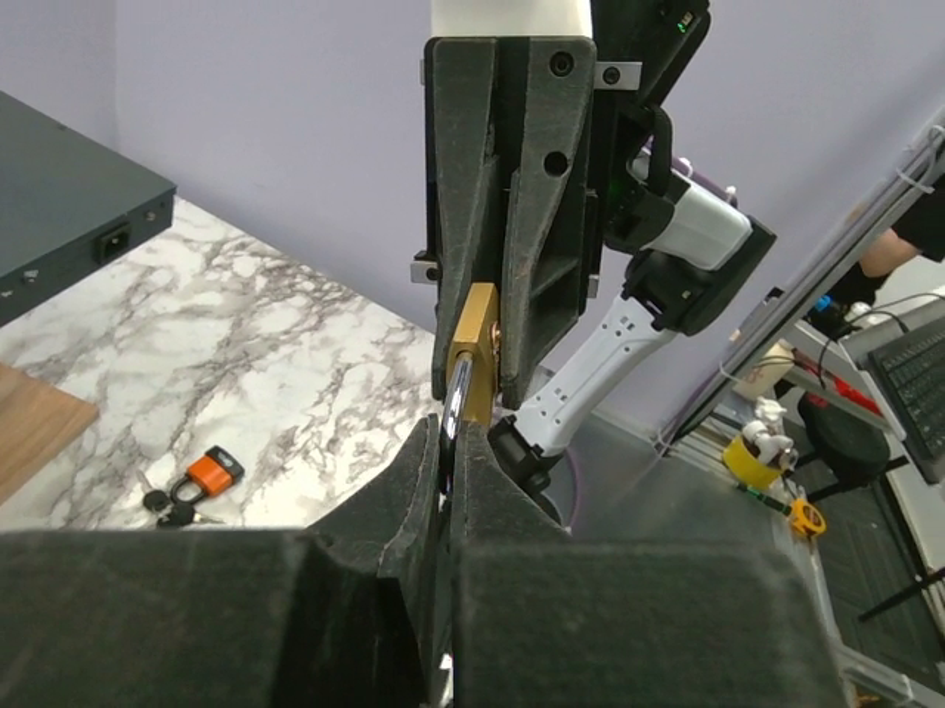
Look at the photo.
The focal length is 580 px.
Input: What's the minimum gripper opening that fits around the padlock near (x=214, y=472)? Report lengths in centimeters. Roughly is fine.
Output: About 4 centimeters.
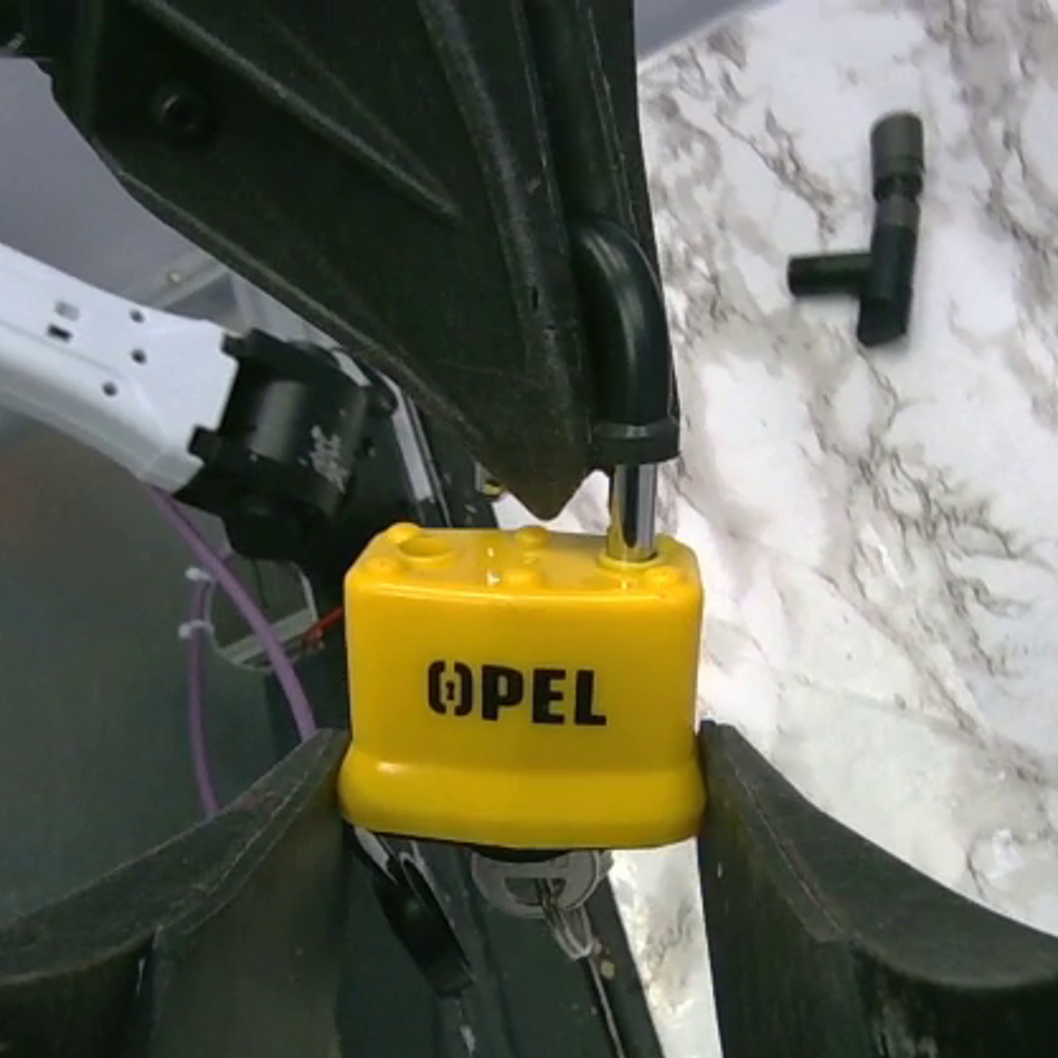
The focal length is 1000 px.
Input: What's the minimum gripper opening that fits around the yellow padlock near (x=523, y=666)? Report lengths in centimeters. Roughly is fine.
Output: About 4 centimeters.
